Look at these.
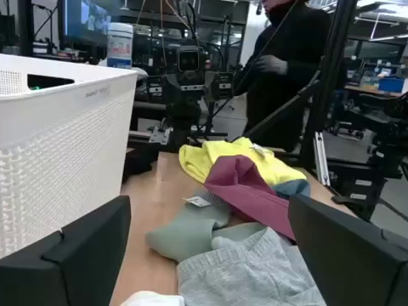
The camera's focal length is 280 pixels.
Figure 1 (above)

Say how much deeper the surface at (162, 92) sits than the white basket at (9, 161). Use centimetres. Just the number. 45.3
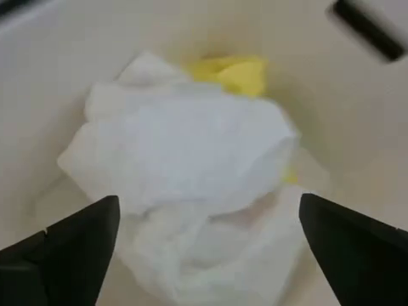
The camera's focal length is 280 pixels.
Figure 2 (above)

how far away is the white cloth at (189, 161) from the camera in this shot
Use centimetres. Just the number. 20.5
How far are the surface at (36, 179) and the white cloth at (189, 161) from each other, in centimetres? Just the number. 17.2
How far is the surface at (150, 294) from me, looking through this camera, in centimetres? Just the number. 21.2
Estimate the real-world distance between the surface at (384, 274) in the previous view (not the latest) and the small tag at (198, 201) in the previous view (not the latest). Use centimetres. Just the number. 43.1
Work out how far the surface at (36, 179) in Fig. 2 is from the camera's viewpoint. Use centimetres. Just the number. 26.6
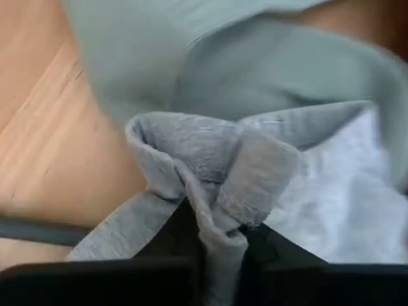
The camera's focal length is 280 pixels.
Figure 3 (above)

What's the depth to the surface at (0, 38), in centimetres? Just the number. 11.7
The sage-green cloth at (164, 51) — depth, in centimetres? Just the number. 11.6
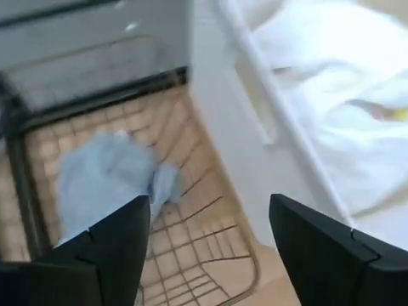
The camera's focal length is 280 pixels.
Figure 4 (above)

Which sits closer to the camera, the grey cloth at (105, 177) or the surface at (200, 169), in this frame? grey cloth at (105, 177)
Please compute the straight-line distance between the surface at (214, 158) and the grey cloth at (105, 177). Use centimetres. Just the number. 15.2
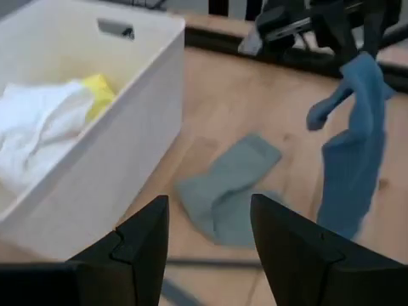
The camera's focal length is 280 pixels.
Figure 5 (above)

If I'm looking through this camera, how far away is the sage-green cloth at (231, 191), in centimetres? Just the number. 46.1
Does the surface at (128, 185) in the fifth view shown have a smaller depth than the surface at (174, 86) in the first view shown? Yes.
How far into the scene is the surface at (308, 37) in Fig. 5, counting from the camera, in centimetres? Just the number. 74.7
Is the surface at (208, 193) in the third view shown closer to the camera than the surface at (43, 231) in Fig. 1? Yes.
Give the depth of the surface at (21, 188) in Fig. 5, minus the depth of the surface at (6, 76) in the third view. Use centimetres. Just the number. 24.0
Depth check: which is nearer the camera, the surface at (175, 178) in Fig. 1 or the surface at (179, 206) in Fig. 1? surface at (179, 206) in Fig. 1
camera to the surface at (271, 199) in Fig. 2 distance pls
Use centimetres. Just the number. 26.1
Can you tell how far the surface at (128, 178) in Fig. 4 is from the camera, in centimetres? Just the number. 32.2
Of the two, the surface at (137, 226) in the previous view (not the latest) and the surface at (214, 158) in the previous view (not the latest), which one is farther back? surface at (214, 158) in the previous view (not the latest)
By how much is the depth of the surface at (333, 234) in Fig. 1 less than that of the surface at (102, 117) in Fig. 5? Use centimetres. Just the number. 20.9
